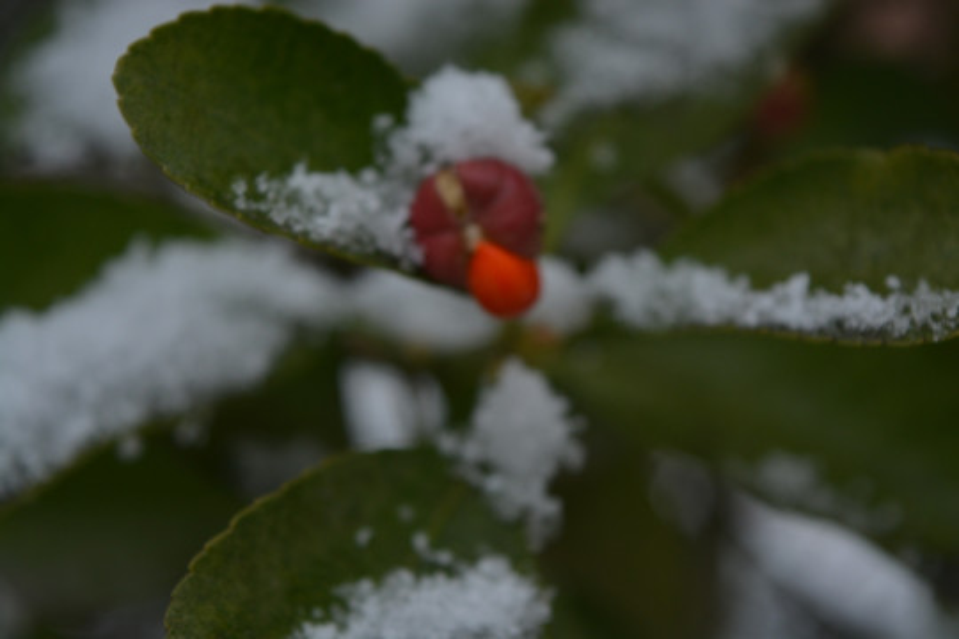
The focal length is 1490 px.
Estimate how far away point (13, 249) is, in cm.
9.9
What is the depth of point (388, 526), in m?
0.084
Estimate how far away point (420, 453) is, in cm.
9.0
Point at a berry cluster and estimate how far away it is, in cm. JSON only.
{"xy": [482, 233], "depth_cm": 8.0}
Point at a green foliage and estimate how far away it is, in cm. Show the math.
Pixel: (253, 100)
Edge pixels: (121, 100), (405, 96)
Span in pixels = √((405 − 121)² + (100 − 96)²) = 284 px
Physical span ≈ 1.5 cm
Depth = focal length × physical span ÷ span in pixels = 1490 × 1.5 ÷ 284 = 7.9 cm
